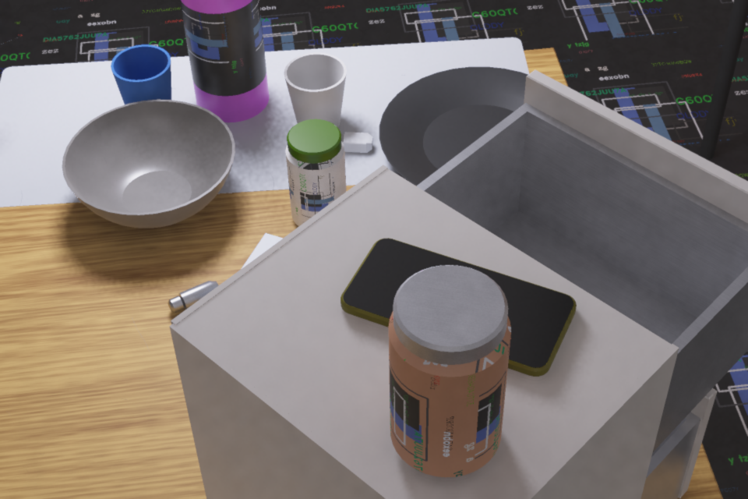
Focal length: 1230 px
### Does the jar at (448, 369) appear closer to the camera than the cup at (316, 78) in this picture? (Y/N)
Y.

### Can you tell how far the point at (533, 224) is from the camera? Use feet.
I'd say 3.6 feet.

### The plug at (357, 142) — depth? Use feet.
It's roughly 4.6 feet from the lens.

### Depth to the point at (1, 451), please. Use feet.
3.7 feet or so.

